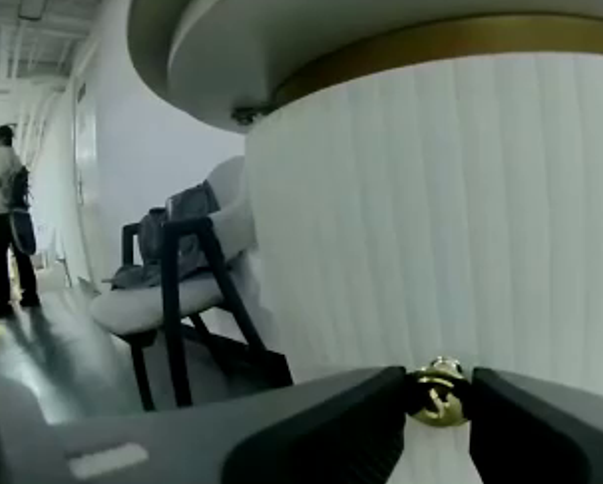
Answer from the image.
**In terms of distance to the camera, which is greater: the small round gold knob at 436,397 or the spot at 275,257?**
spot at 275,257

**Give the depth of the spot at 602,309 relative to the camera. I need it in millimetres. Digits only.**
68

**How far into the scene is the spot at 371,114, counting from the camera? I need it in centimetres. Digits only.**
9.9

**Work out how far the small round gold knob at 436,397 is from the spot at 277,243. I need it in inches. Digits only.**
3.8

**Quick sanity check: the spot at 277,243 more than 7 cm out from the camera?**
yes

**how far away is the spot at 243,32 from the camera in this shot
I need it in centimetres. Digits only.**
12.6

